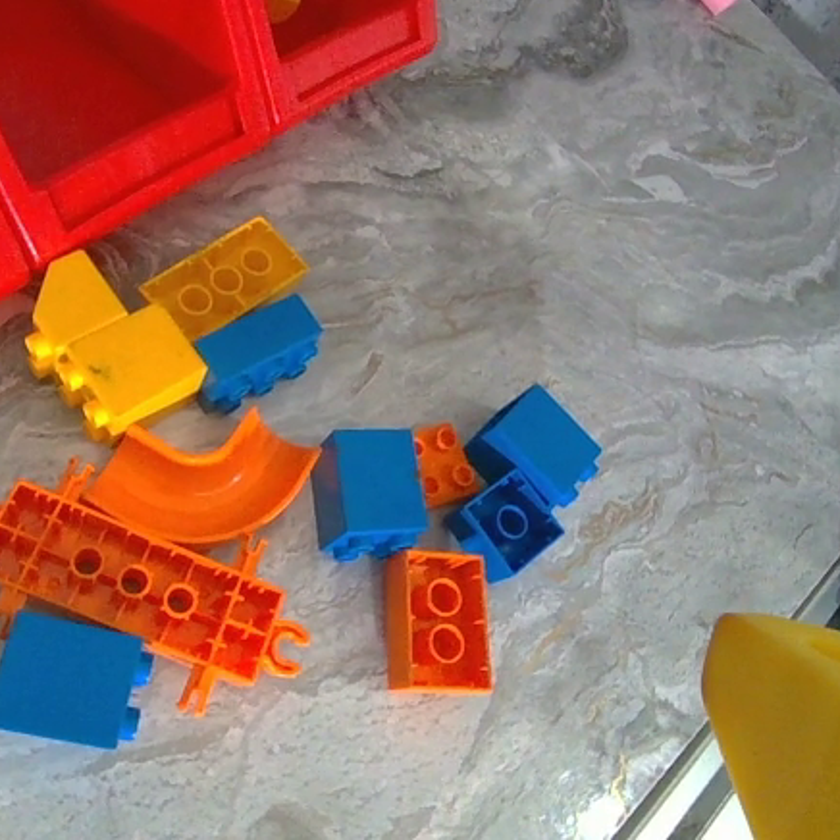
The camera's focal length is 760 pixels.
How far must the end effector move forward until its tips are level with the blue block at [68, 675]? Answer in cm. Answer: About 8.9cm.
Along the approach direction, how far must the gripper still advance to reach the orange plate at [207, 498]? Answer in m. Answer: 0.157m in the pointing direction.
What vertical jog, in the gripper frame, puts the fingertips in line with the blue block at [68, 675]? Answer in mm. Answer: Move 99mm down.
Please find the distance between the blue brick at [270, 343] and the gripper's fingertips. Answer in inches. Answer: roughly 7.7in
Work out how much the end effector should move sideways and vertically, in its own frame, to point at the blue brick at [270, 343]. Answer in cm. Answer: Go 1.9cm left and 3.8cm down.
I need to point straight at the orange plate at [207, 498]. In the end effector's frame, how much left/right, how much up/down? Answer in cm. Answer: Shift 4.1cm left and 8.4cm down.
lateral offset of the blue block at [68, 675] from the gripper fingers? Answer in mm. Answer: It's 73mm left.
